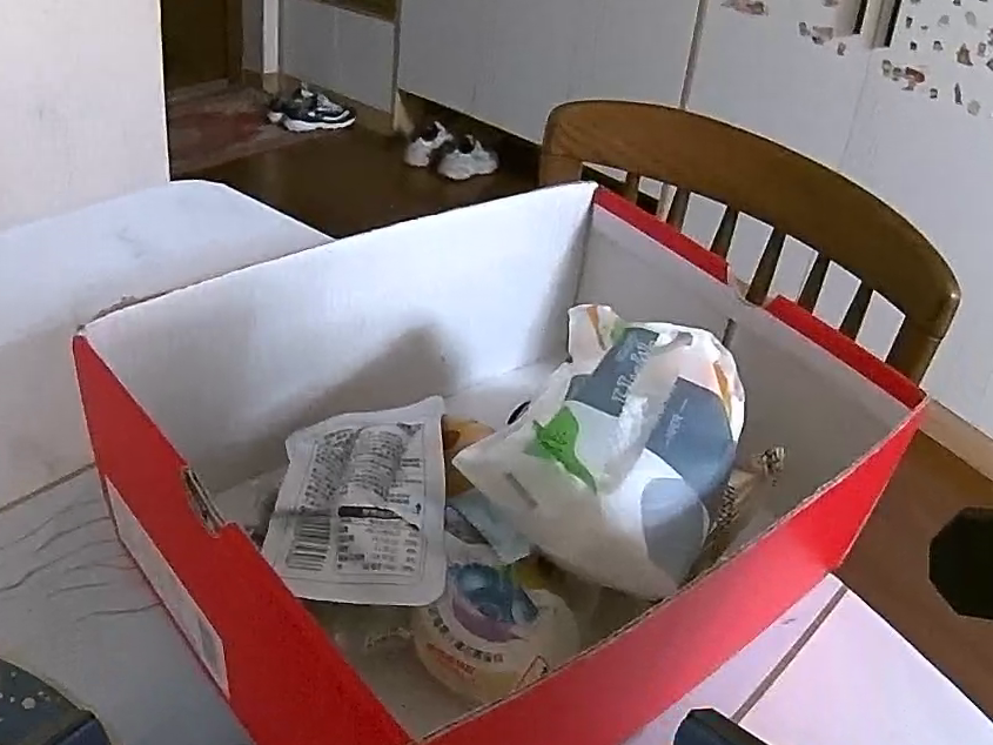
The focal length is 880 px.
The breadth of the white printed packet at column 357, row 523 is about 63 millimetres.
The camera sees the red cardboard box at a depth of 353 millimetres.
